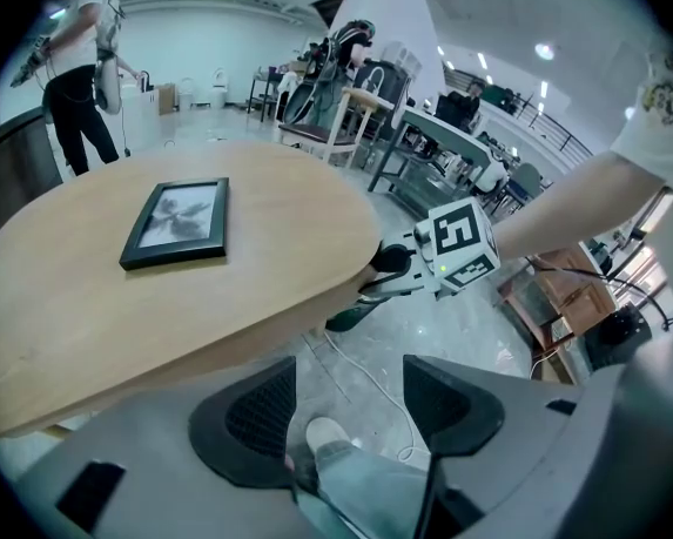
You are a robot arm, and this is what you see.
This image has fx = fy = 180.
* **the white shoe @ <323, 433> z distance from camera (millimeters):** 378
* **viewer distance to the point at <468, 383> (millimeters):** 54
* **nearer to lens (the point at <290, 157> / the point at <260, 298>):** point at <260, 298>
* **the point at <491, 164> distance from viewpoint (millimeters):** 1621
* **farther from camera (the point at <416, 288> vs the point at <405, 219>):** point at <405, 219>
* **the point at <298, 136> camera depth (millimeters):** 776
